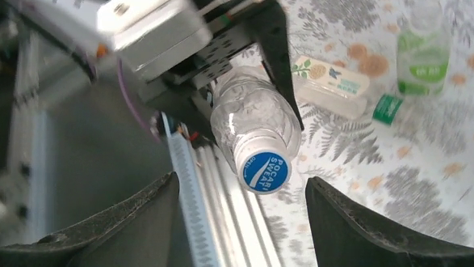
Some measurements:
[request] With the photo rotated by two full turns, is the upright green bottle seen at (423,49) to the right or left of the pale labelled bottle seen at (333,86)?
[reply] right
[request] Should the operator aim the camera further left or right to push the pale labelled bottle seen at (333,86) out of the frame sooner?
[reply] left
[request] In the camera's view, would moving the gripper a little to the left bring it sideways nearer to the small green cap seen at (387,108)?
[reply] no
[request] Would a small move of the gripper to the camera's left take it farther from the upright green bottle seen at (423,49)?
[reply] yes
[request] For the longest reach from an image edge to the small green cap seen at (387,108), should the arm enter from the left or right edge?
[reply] left
